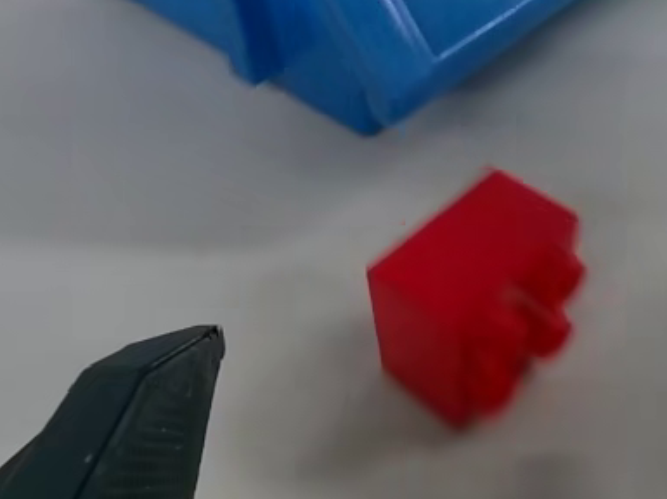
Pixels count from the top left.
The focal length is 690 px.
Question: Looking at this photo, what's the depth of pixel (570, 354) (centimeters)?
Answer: 12.4 cm

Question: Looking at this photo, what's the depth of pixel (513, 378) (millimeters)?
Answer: 122 mm

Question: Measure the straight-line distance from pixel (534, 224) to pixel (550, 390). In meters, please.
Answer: 0.031 m

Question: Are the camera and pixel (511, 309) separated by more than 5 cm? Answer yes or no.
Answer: Yes

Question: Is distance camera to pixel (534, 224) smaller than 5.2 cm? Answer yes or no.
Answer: No

